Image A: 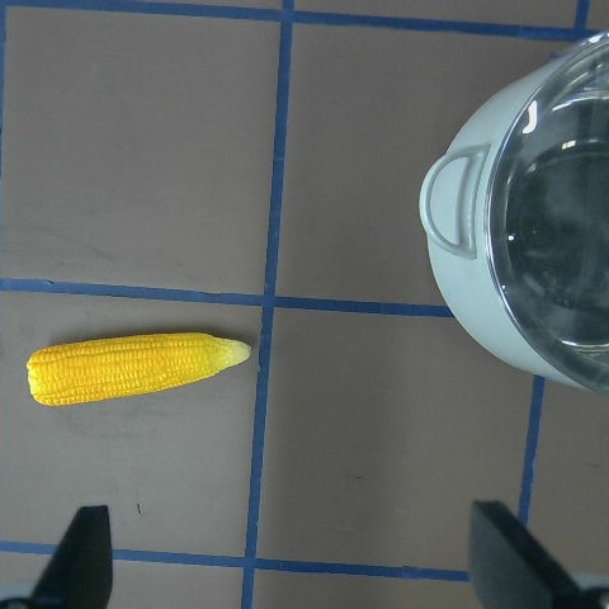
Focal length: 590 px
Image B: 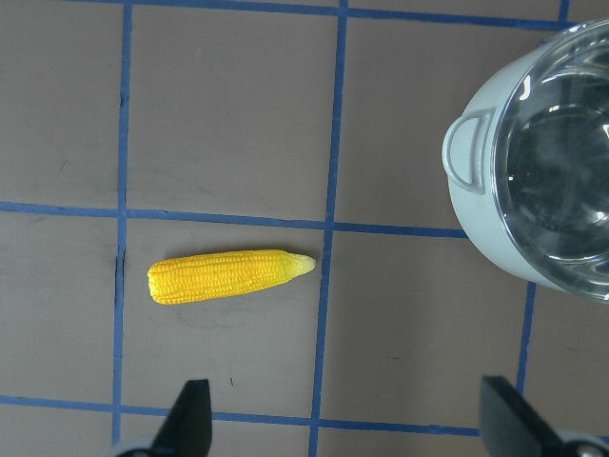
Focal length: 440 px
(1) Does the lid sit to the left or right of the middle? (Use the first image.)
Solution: Right.
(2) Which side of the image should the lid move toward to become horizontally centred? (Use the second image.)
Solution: Left.
